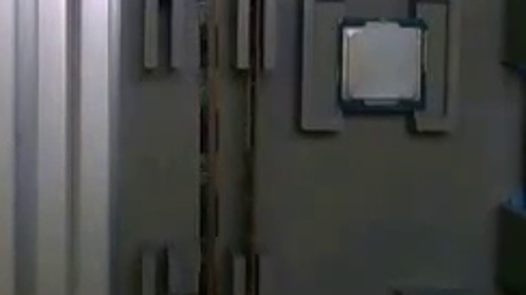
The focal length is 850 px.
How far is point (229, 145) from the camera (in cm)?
35.0
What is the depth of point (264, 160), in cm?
35.3
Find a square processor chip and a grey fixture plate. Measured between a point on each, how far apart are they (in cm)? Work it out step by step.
Square processor chip: pixel (382, 63), depth ≈ 34.2 cm
Grey fixture plate: pixel (317, 244), depth ≈ 35.6 cm
Offset across the image ≈ 7.9 cm
Depth offset = 35.6 - 34.2 = 1.4 cm
Distance = √(offset across the image² + depth offset²) = √(7.9² + 1.4²) = 8.0 cm
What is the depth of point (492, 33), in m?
0.353
